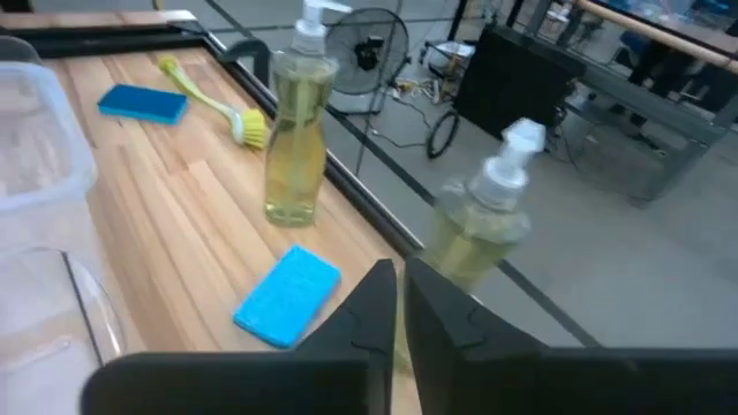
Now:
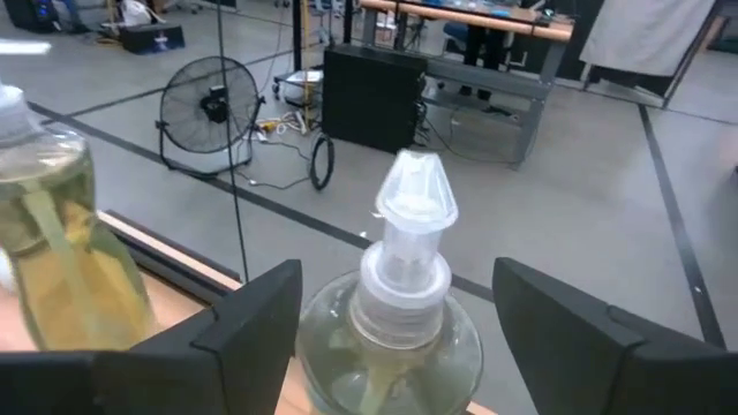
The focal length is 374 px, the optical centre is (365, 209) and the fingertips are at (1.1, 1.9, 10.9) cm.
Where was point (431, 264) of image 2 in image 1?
[518, 170]
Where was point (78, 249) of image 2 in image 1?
[308, 127]
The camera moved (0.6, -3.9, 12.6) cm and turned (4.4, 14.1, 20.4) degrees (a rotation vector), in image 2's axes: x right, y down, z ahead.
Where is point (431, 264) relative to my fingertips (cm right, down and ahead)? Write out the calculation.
Match in image 1: (518, 170)
Lens distortion: small
Corrected for the turn = (518, 170) rotated by (-4.4, -14.1, -20.4) degrees = (403, 168)
Parallax in y = 168 - 264 = -96 px
Pixels from centre = 168 - 209 = -41 px
Depth = (focal length × move down - pixels from centre × move ahead) / parallax = (374 × (-3.9) - (-41) × 12.6) / (-96) = (-1458.6 - (-516.6)) / (-96) = -942 / (-96) = 9.8 cm
Right of the camera = (x - centre x) × depth / focal length = (431 - 365) × 9.8 / 374 = 1.7 cm
Down from the camera = (y - centre y) × depth / focal length = (264 - 209) × 9.8 / 374 = 1.4 cm
Offset = (right, down, depth) - fingertips = (1.7, 1.4, 9.8) - (1.1, 1.9, 10.9) = (0.6, -0.5, -1.1) cm
Between the fingers? yes
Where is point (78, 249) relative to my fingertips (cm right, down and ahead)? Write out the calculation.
Match in image 1: (308, 127)
Lens distortion: small
Corrected for the turn = (308, 127) rotated by (-4.4, -14.1, -20.4) degrees = (189, 194)
Parallax in x = 189 - 78 = 111 px
Pixels from centre = 189 - 365 = -176 px
Depth = (focal length × move right - pixels from centre × move ahead) / parallax = (374 × 0.6 - (-176) × 12.6) / 111 = (224.4 - (-2217.6)) / 111 = 2442 / 111 = 22.0 cm
Right of the camera ≈ -17.1 cm
Down from the camera ≈ 2.4 cm
Offset = (right, down, depth) - fingertips = (-17.1, 2.4, 22.0) - (1.1, 1.9, 10.9) = (-18.2, 0.5, 11.1) cm
Between the fingers? no
